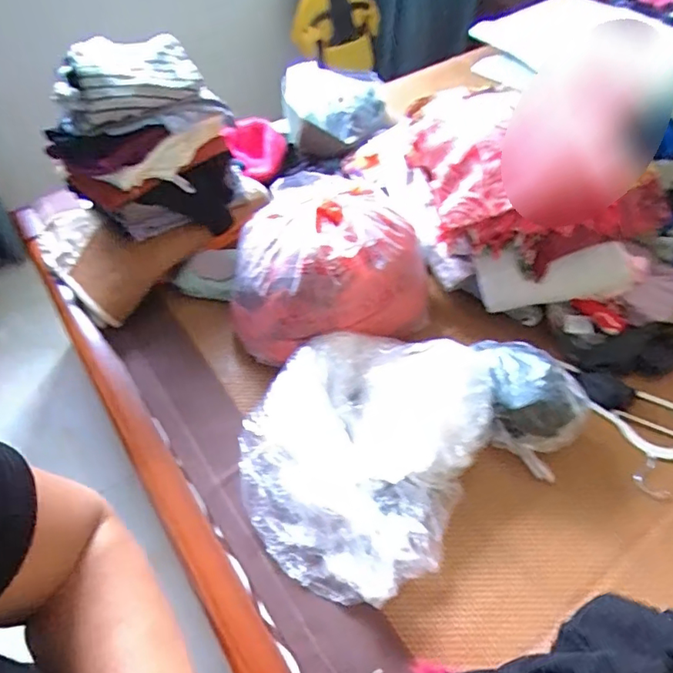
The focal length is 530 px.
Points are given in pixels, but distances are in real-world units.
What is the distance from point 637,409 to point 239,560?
785 mm

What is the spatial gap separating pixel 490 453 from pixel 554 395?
0.148m

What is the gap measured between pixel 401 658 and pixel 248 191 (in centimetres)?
99.4

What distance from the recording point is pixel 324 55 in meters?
2.139

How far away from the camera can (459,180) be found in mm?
1019

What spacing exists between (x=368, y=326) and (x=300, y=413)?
0.784 ft

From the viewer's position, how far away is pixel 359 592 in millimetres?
772

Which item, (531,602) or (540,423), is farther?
(540,423)

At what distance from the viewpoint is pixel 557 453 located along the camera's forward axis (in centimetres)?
92.4

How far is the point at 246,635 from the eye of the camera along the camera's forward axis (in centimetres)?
79.2

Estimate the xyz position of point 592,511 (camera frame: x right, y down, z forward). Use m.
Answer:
(0.434, 0.297, 0.891)

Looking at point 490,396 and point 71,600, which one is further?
point 490,396

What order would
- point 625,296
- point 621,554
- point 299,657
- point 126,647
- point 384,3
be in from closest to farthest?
point 126,647 < point 299,657 < point 621,554 < point 625,296 < point 384,3

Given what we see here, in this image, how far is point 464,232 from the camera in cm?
103.5

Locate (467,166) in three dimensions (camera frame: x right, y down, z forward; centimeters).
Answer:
(25.1, -32.6, 101.0)

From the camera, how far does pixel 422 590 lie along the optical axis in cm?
80.3

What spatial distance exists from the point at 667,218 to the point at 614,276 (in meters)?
0.235

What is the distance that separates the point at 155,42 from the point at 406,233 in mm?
648

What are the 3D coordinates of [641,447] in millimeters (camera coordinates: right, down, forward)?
(557, 203, 960)

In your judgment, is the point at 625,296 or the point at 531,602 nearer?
the point at 531,602

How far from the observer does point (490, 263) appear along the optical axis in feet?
3.499

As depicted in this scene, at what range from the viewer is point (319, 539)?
2.718ft

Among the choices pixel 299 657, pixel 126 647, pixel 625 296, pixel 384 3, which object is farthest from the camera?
pixel 384 3
